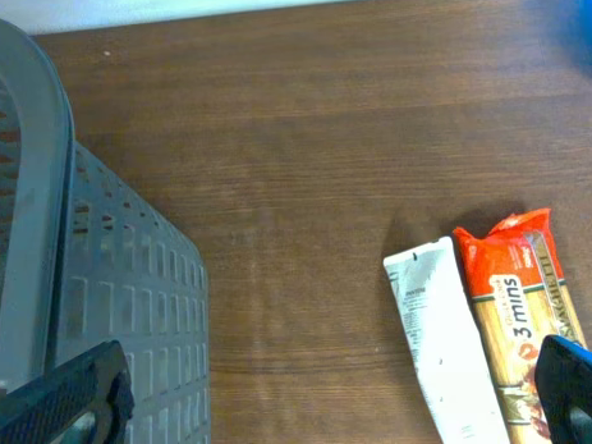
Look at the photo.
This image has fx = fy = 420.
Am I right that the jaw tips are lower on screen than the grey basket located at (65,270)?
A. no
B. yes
B

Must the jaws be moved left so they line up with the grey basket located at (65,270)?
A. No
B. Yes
B

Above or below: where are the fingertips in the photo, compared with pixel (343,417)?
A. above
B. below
A

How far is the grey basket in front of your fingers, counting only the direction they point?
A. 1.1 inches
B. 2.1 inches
B

